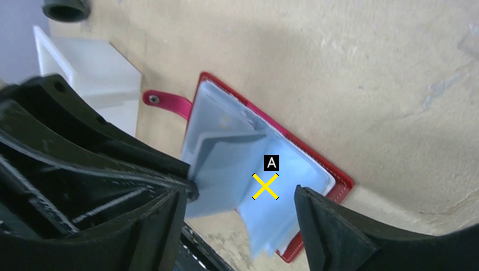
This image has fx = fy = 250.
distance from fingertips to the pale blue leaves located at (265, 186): 6.1 centimeters
